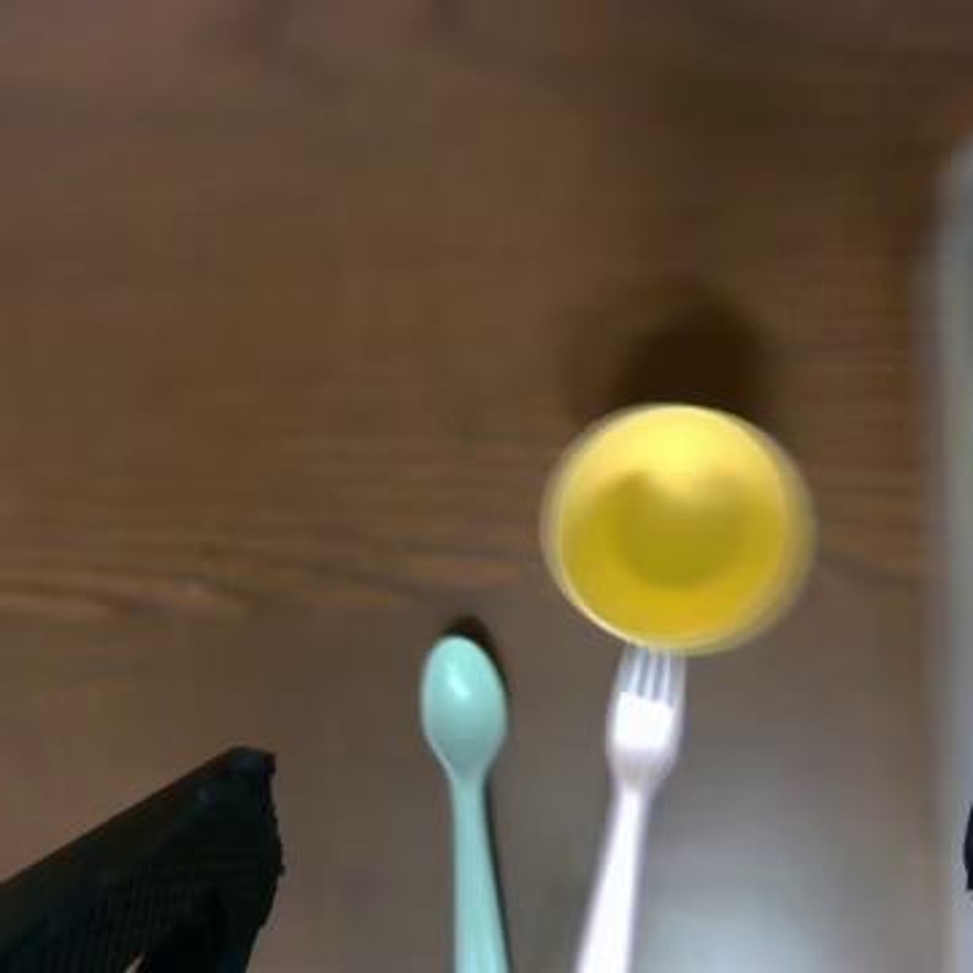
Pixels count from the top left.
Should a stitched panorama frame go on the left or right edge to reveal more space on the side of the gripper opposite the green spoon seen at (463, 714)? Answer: right
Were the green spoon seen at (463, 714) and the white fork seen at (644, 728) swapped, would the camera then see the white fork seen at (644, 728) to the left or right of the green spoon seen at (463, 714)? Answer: left
